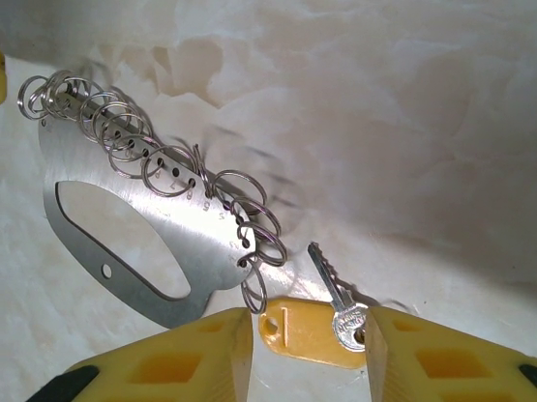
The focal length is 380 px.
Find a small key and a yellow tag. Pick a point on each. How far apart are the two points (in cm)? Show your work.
Small key: pixel (350, 313), depth ≈ 13.9 cm
Yellow tag: pixel (294, 325), depth ≈ 15.0 cm
Difference across the image ≈ 2.3 cm
Depth difference = 15.0 − 13.9 = 1.1 cm
Straight-line distance = √(difference across the image² + depth difference²) = √(2.3² + 1.1²) = 2.5 cm
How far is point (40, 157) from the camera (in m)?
0.213
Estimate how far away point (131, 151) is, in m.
0.182
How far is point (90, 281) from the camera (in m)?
0.203
